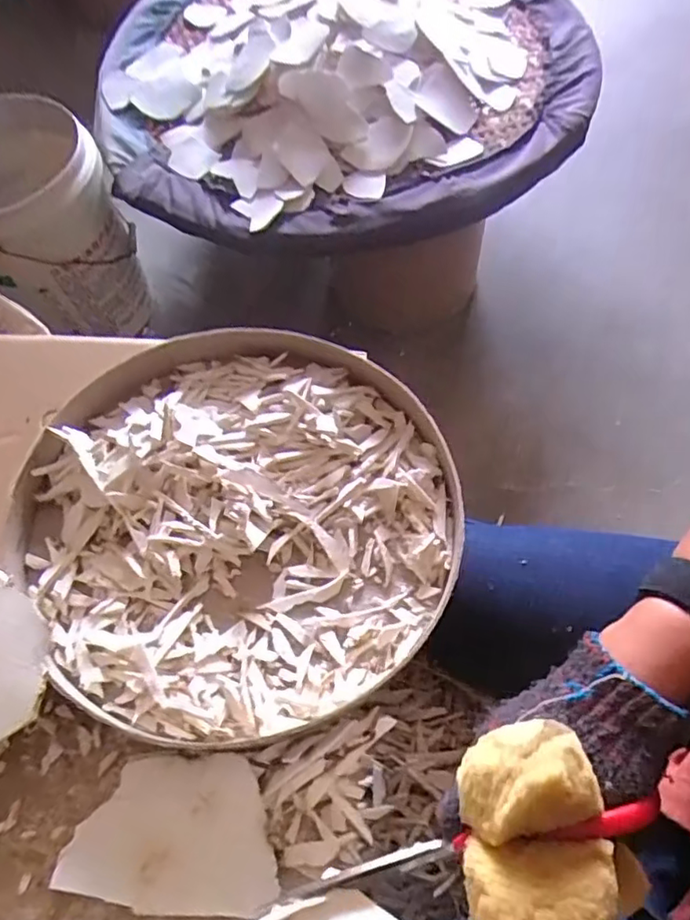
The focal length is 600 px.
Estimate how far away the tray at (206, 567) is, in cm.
43.0
